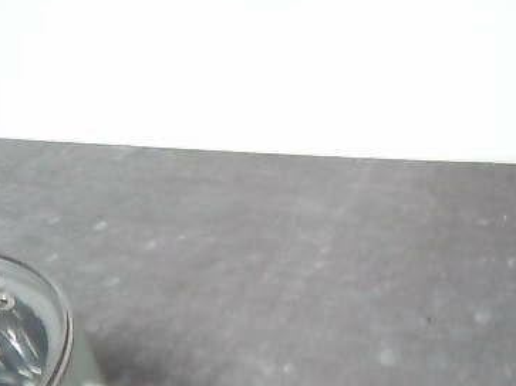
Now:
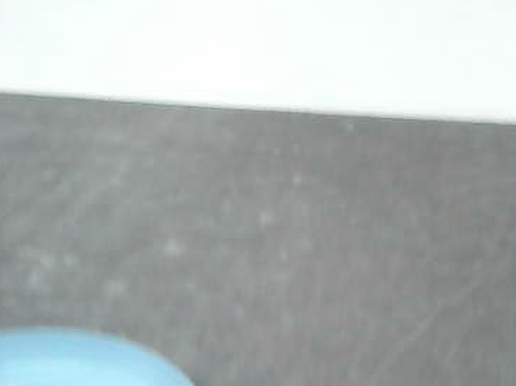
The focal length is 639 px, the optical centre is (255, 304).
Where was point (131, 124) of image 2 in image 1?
[326, 186]
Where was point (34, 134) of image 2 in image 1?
[236, 203]
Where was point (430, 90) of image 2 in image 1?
out of view
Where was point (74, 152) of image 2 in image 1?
[276, 227]
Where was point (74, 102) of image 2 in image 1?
[268, 160]
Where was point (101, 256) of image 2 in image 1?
[317, 364]
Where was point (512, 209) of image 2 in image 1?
out of view
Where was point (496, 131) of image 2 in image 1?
out of view
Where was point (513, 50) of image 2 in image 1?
out of view
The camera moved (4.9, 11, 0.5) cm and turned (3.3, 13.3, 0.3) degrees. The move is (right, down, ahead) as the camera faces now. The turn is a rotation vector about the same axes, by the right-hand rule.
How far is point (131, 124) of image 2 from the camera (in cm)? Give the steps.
Same point in image 1: (326, 186)
Lens distortion: small
Corrected for the turn = (326, 186) rotated by (-3.3, -13.3, -0.3) degrees = (176, 224)
Disparity in y = 224 - 124 = 100 px
Pixels from centre = 224 - 304 = -80 px
Depth = (focal length * move down - pixels from centre * move ahead) / disparity = (639 * 11 - (-80) * 0.5) / 100 = (7029 - (-40)) / 100 = 7069 / 100 = 70.7 cm
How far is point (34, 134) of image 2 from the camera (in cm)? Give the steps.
Same point in image 1: (236, 203)
Lens distortion: small
Corrected for the turn = (236, 203) rotated by (-3.3, -13.3, -0.3) degrees = (84, 238)
Disparity in y = 238 - 134 = 104 px
Pixels from centre = 238 - 304 = -66 px
Depth = (focal length * move down - pixels from centre * move ahead) / disparity = (639 * 11 - (-66) * 0.5) / 104 = (7029 - (-33)) / 104 = 7062 / 104 = 67.9 cm
